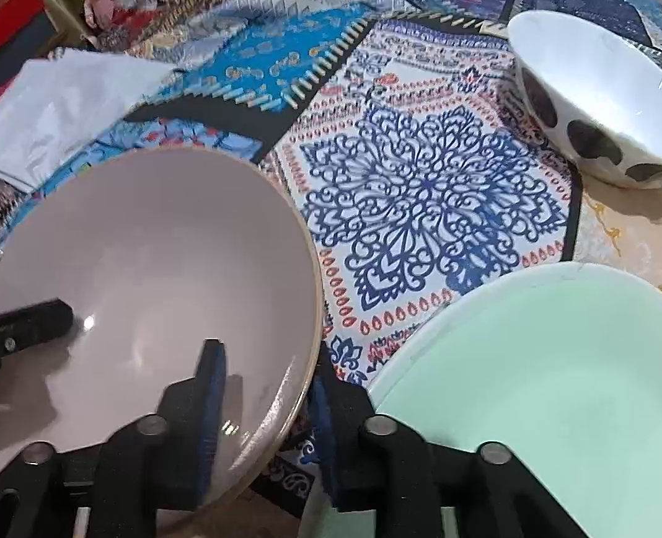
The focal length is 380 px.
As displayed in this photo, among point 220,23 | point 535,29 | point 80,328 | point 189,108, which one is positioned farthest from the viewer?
point 220,23

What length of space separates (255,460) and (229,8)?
20.79 inches

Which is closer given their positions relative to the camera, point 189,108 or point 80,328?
point 80,328

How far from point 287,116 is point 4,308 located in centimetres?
19.3

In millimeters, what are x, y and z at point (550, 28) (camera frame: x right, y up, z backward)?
(157, 156, -189)

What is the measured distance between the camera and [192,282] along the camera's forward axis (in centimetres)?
15.5

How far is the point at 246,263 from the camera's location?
0.14m

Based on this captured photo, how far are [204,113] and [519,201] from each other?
0.20 metres

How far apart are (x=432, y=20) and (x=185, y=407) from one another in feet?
1.08

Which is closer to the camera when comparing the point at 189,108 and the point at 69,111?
the point at 189,108

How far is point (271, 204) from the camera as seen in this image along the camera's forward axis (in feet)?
0.43

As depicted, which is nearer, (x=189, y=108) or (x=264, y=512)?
(x=264, y=512)

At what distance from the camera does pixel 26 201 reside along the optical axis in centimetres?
22.4

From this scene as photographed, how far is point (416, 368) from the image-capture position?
0.12 meters

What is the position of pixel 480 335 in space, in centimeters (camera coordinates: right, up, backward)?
(5.1, -2.2, -12.1)

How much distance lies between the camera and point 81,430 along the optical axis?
0.13m

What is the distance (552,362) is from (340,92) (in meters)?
0.20

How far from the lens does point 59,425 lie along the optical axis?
4.83 inches

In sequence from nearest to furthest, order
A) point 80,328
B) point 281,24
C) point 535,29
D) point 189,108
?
point 80,328, point 535,29, point 189,108, point 281,24

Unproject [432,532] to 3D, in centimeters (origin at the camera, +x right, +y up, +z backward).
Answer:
(1.9, -4.3, -5.1)

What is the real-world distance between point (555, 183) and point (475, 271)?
0.228 feet

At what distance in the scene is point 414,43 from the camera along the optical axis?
254mm

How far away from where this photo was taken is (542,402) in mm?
118
